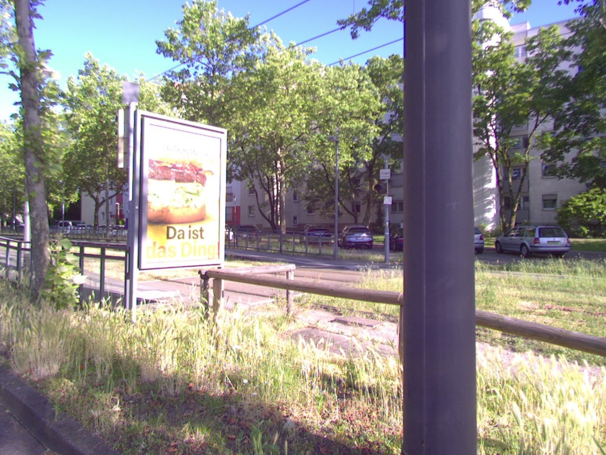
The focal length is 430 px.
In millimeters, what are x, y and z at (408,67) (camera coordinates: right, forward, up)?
(501, 2063, 745)

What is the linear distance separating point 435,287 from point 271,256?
30.7ft

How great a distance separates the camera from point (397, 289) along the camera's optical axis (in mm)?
8772

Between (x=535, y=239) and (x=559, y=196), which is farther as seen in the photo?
(x=559, y=196)

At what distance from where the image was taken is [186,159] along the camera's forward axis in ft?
18.8

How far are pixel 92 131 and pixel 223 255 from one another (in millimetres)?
25814

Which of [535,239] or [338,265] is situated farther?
[535,239]

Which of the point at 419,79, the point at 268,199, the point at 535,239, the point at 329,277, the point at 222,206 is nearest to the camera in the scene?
the point at 419,79

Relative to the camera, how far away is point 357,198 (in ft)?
151

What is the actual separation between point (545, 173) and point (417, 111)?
47217 millimetres

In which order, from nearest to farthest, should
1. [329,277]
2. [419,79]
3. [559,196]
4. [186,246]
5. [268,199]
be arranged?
[419,79], [186,246], [329,277], [559,196], [268,199]

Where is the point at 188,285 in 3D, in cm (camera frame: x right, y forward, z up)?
(-263, 979, -130)

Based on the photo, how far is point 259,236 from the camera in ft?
63.5

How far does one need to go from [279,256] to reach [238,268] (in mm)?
12763

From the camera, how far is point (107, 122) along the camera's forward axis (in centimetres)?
2738

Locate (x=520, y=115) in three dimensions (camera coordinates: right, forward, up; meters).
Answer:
(16.64, 33.62, 8.37)

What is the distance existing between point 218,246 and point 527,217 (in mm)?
40019

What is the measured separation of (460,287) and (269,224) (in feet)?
115

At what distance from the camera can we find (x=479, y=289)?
9.34 metres

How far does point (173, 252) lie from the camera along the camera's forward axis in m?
5.57

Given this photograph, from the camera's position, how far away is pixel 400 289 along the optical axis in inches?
344

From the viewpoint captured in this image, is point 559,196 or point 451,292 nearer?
point 451,292

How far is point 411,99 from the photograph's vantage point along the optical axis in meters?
2.13
